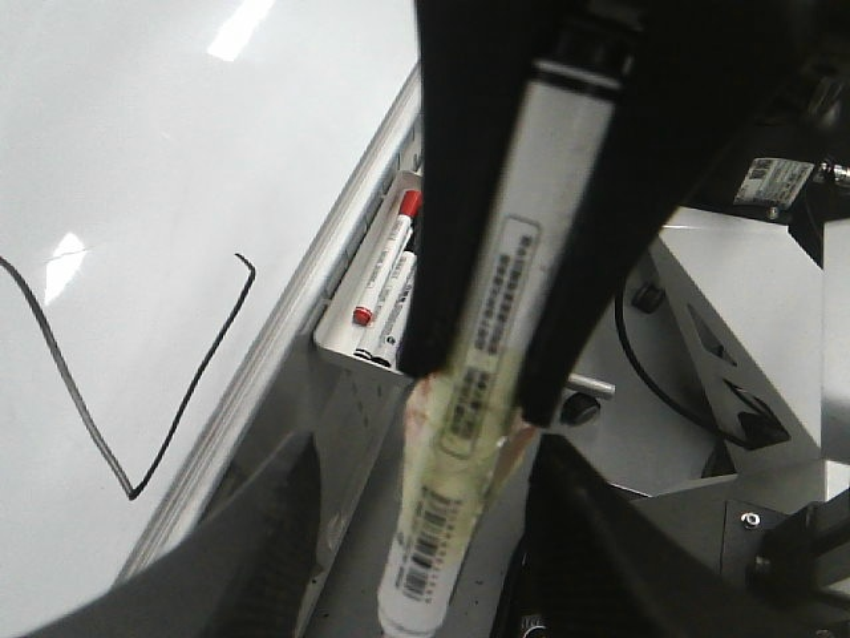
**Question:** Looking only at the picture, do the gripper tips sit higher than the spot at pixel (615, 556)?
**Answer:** yes

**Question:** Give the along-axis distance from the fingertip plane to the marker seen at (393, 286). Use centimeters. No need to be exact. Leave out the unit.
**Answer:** 42

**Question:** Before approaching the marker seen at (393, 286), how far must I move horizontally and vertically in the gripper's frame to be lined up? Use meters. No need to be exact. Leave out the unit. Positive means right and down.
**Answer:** [-0.02, 0.12]

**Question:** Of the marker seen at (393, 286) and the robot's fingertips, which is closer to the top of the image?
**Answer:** the marker seen at (393, 286)

